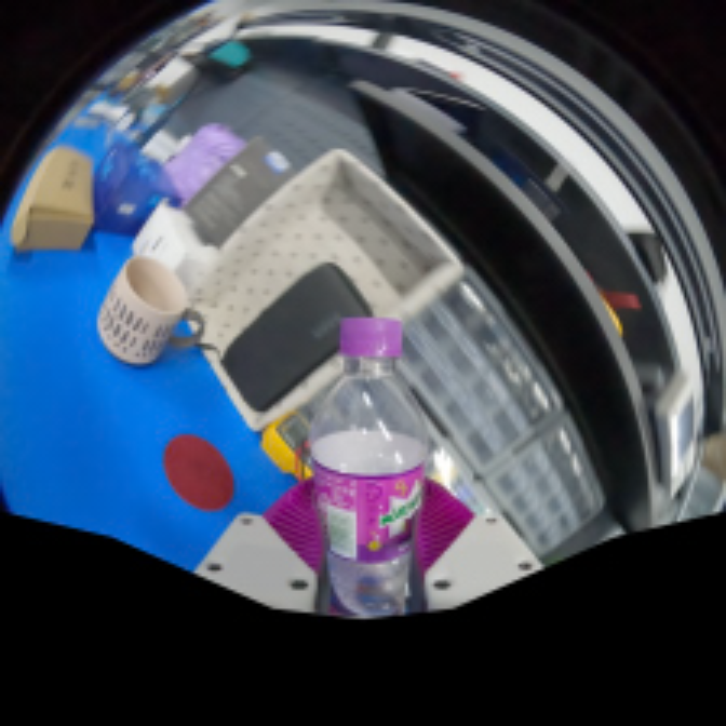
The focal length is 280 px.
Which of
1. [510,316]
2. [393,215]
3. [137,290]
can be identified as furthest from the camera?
[510,316]

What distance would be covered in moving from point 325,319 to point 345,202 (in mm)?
204

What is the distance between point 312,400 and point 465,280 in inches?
11.35

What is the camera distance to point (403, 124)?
0.286 metres

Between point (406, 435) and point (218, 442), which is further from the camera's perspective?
point (218, 442)

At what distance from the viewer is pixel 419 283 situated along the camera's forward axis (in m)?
0.376

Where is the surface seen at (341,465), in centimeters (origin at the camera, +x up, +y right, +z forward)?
(-4.0, -0.9, 10.6)

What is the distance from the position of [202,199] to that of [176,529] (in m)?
0.480

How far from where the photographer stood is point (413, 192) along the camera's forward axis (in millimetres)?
526

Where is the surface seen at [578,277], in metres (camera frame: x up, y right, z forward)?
(0.090, 0.228, 0.226)

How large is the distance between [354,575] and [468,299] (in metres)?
0.363

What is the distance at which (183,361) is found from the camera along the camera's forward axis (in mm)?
320

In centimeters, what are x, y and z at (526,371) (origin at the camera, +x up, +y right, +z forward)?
(-1.3, 24.0, 37.0)

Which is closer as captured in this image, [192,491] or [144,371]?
[192,491]

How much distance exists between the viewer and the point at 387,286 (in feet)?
1.265

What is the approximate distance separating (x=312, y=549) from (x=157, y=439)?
0.233m

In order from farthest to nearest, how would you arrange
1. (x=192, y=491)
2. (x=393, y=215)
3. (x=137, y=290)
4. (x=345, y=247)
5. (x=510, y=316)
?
(x=510, y=316)
(x=345, y=247)
(x=393, y=215)
(x=137, y=290)
(x=192, y=491)

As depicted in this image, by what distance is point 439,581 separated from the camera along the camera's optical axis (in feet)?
0.203

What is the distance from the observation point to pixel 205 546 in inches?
7.19

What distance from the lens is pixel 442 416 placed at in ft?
1.322

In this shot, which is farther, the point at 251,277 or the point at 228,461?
the point at 251,277

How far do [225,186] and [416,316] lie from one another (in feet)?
1.262

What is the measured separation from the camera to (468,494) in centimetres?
36.4
